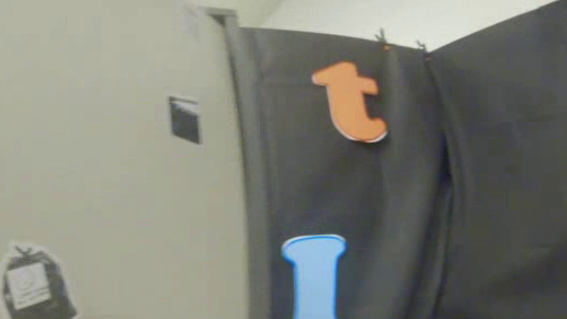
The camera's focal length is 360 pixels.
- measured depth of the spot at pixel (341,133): 1.046 meters
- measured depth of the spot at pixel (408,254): 0.987 meters
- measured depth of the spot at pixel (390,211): 1.020 meters
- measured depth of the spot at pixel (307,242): 0.911 meters
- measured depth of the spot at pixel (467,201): 1.061 meters
